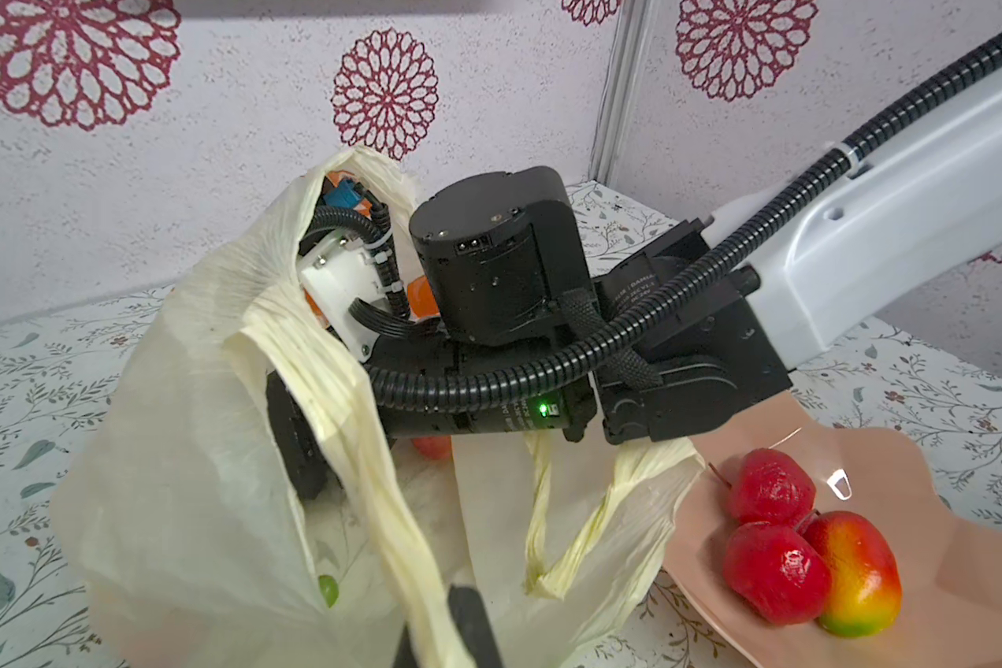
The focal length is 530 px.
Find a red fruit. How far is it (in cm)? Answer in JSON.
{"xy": [776, 571], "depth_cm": 33.0}
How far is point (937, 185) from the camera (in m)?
0.185
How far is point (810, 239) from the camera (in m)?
0.198
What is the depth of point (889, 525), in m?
0.388
